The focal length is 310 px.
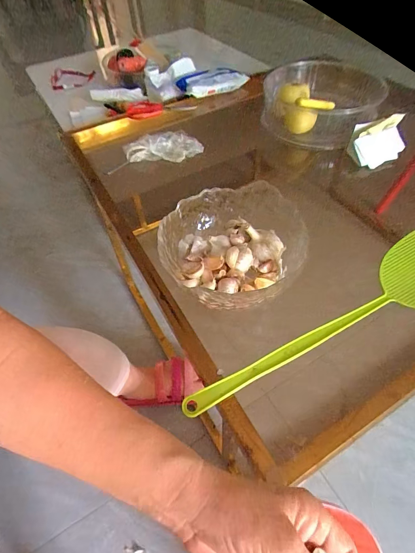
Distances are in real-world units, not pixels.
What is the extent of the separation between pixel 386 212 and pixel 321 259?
0.280 meters

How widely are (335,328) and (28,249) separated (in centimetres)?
107.2

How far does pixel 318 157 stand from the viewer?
669 mm

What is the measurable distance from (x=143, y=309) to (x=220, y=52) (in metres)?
1.114

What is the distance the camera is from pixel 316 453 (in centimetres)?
30.7

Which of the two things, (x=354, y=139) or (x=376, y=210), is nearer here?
(x=354, y=139)

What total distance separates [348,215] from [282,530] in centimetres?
105.8

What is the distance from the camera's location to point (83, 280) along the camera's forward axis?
1.008 m

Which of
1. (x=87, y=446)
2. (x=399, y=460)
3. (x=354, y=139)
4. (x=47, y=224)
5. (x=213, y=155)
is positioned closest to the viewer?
(x=87, y=446)

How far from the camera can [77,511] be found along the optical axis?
0.605m

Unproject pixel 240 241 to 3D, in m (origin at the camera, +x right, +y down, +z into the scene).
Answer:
(0.046, -0.049, 0.428)

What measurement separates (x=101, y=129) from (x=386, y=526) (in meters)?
1.043

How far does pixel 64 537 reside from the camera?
58.6cm

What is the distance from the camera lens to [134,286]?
2.909ft

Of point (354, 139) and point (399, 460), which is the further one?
point (399, 460)

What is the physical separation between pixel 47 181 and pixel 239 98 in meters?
1.053

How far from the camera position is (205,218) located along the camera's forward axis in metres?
0.469

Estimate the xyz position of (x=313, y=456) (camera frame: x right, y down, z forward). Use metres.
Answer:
(0.105, 0.179, 0.306)

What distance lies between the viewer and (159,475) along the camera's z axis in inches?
8.53

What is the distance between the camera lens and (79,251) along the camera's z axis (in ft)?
3.464

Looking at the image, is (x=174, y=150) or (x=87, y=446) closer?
(x=87, y=446)

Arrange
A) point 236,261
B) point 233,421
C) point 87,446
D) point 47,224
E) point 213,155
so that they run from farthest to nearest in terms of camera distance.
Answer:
point 47,224 > point 213,155 > point 236,261 > point 233,421 > point 87,446

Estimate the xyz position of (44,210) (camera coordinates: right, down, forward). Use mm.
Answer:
(-665, -270, 1258)
